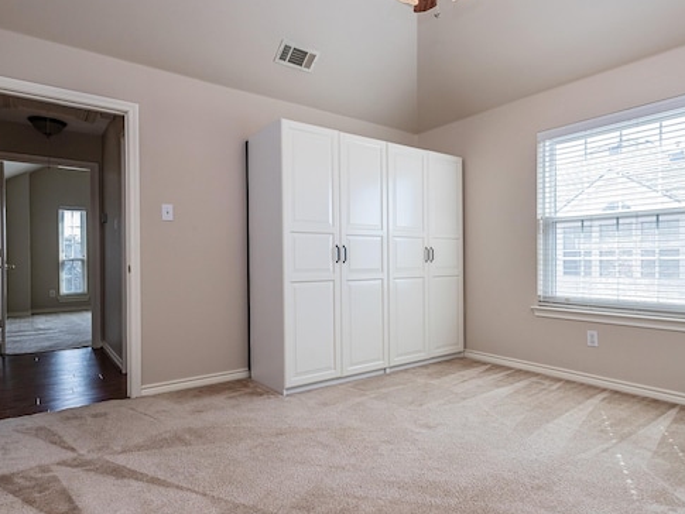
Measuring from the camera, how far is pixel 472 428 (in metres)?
2.46

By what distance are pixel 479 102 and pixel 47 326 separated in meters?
6.78

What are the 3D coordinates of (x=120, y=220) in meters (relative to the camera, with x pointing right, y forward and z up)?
(-2.03, 4.13, 0.33)

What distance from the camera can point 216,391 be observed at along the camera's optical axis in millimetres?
3238

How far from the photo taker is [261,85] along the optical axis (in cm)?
363

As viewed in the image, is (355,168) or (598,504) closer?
(598,504)

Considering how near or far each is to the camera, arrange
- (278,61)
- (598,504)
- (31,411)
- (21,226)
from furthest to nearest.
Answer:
(21,226) > (278,61) > (31,411) > (598,504)

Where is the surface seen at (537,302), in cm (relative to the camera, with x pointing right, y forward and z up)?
(164, 361, -39)

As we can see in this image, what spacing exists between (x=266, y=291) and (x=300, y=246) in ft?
1.50

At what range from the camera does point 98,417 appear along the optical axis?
2.76 meters

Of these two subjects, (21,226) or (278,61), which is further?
(21,226)

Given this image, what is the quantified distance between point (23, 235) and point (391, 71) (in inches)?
295

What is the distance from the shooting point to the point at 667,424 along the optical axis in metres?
2.46

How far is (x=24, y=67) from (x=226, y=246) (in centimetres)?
167

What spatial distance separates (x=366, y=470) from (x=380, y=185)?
2.27 metres

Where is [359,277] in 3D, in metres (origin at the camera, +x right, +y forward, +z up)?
(0.14, 3.49, -0.17)

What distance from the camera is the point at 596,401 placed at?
2.87 metres

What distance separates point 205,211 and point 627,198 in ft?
10.3

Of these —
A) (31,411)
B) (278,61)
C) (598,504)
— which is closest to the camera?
(598,504)

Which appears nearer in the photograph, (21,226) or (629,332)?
(629,332)

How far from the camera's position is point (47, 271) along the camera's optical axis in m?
8.41

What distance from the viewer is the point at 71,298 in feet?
28.4

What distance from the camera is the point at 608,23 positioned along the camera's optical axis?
285cm
